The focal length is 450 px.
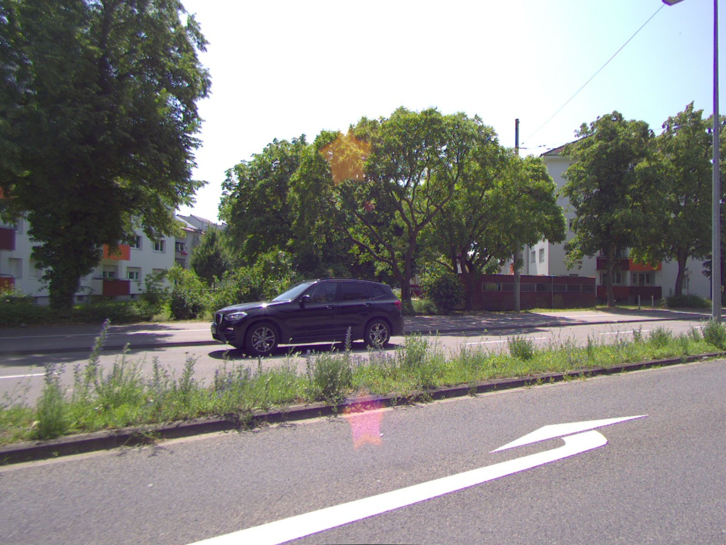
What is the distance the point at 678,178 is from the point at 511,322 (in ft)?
76.9

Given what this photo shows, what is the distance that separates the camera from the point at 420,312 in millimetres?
11665

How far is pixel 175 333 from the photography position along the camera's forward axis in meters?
12.3

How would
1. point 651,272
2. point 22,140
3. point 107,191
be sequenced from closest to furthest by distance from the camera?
point 22,140, point 107,191, point 651,272

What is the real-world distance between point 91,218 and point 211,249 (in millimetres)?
39622

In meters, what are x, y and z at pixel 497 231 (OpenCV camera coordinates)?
(7.97, -2.33, 26.26)

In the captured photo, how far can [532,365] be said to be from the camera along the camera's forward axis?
6.98 meters

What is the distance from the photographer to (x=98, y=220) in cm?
1511

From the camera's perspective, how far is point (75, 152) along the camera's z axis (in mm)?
14192

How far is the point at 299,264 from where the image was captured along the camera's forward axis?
814 inches

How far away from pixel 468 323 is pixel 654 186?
18.4 metres

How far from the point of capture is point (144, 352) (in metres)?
9.75

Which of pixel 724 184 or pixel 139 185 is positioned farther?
pixel 724 184

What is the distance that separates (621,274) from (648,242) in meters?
11.3

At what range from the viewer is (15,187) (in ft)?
53.5

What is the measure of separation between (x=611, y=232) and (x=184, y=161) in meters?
24.7

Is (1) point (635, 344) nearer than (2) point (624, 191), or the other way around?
(1) point (635, 344)

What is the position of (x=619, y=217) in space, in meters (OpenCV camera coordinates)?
(16.55, -3.40, 28.46)

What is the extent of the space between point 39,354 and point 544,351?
10.0 m

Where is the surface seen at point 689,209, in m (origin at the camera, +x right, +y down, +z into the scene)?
(22.99, -4.26, 30.93)

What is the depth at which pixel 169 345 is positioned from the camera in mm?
11089

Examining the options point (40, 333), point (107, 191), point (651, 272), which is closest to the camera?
point (40, 333)

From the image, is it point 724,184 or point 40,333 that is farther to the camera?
point 724,184
